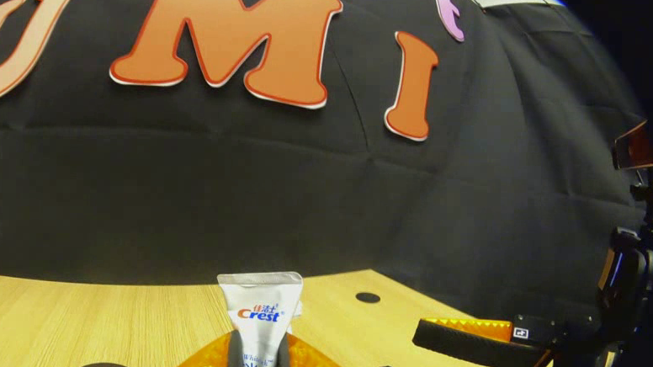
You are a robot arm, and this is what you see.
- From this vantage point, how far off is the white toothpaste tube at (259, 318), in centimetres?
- 12 centimetres.
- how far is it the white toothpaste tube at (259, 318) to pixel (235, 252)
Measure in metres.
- 0.39 metres.
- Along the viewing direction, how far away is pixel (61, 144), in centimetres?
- 26 centimetres.
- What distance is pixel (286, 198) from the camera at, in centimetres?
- 51 centimetres.
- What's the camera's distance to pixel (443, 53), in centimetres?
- 70 centimetres.
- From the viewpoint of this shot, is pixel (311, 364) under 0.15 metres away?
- Yes.
